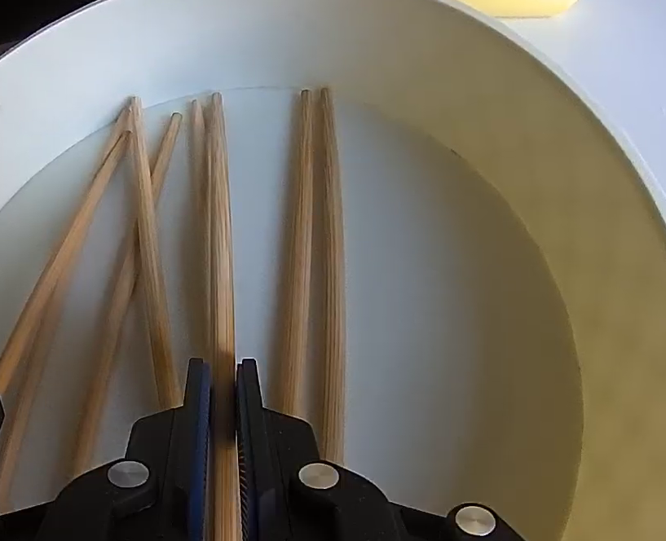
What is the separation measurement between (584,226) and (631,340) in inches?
1.31

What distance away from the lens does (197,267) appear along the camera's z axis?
0.554 feet

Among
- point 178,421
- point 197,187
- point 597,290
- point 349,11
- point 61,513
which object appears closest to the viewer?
point 61,513

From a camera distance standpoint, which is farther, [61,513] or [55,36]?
[55,36]

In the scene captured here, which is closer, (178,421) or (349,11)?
(178,421)

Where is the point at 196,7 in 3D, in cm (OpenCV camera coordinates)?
(-4.6, -9.8, 16.3)

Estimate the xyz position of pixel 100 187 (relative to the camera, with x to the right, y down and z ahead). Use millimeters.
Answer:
(-93, -34, 186)

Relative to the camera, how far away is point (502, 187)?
0.161m

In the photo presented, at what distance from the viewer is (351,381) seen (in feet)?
0.481

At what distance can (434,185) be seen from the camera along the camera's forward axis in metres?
0.169

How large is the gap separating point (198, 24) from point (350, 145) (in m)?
0.074

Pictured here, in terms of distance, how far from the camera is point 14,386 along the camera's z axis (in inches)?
6.23

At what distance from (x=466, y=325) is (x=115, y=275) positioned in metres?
0.123

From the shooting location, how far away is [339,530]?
6.8cm

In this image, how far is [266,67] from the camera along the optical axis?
0.184 metres

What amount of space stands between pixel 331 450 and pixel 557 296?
0.274 ft

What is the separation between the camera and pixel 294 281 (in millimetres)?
158

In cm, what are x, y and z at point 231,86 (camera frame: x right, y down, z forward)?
(-3.9, -7.6, 19.3)

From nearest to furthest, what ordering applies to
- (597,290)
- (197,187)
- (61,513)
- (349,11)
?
(61,513) < (597,290) < (349,11) < (197,187)

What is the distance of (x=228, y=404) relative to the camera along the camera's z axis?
123mm

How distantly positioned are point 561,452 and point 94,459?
14.9cm

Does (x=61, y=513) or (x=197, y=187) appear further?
(x=197, y=187)
